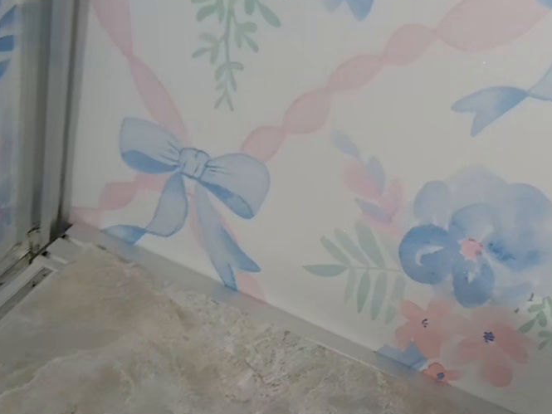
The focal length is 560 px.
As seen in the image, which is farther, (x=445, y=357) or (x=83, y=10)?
(x=445, y=357)

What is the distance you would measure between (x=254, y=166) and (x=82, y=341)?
0.20 m

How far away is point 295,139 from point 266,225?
90 millimetres

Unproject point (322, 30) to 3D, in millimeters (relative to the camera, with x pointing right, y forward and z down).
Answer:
(42, 464, -131)

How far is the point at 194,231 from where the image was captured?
1.913 ft

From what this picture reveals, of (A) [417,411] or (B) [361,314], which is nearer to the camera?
(A) [417,411]

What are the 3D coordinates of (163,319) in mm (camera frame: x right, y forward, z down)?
(-95, 519, 96)

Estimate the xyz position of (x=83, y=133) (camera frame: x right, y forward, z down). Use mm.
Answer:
(-170, 572, -59)

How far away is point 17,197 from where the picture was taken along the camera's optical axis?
57.5cm

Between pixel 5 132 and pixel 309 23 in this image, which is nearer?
pixel 309 23

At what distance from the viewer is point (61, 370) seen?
1.493 ft

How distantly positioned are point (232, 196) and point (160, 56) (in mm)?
129

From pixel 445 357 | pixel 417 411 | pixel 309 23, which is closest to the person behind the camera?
pixel 309 23

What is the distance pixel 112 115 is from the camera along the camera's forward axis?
0.56 meters

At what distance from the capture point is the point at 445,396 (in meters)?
0.54

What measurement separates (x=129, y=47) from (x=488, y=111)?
0.31m

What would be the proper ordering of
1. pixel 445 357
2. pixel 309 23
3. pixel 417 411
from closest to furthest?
pixel 309 23 → pixel 417 411 → pixel 445 357

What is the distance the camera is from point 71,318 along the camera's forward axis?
49.6 cm

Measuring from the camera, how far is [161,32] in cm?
50.6

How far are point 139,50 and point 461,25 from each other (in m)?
0.27

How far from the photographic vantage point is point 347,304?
0.57 m

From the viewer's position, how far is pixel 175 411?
0.45m

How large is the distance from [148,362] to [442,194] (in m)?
0.28
